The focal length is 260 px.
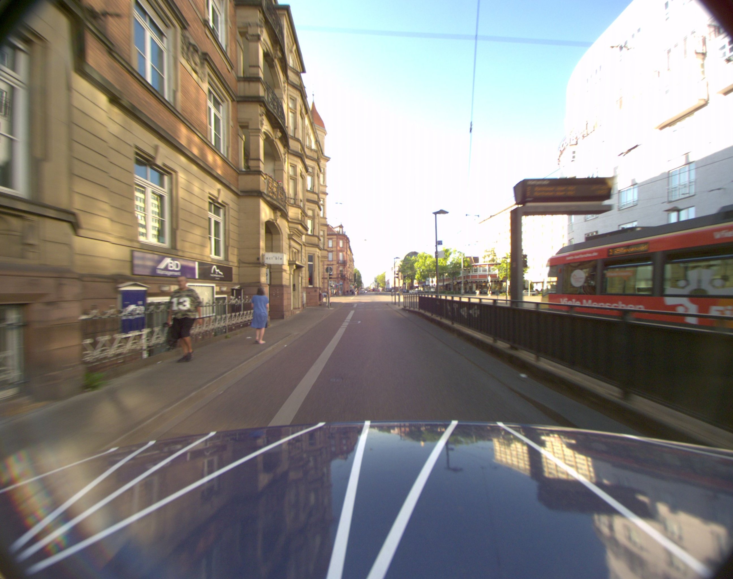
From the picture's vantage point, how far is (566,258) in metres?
10.5

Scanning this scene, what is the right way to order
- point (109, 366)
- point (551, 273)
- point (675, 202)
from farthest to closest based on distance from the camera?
point (675, 202) → point (551, 273) → point (109, 366)

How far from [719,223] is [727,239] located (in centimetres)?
53

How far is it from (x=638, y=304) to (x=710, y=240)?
7.36ft

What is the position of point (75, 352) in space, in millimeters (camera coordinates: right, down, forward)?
(-4326, 886, 3808)

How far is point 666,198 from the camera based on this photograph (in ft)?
56.5

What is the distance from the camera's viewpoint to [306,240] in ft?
74.1

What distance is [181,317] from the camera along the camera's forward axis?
16.9 feet

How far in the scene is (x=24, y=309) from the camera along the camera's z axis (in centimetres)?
319

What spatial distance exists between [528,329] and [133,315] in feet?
26.4

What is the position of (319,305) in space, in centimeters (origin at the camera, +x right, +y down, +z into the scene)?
(-446, 122, 2358)

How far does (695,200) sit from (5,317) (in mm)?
28095

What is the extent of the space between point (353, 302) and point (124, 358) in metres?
27.3

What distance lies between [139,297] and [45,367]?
281cm

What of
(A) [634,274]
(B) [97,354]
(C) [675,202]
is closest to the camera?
(B) [97,354]

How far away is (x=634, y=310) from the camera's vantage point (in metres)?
7.77

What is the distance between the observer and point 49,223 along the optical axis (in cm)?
343

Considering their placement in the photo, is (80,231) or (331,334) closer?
(80,231)

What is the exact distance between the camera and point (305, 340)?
8.86 metres

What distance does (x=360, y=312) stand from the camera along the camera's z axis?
18.9m

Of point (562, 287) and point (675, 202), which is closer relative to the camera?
point (562, 287)

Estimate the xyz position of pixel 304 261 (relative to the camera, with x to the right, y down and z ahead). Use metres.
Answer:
(-5.39, -2.65, 22.04)

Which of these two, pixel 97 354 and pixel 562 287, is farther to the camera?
pixel 562 287
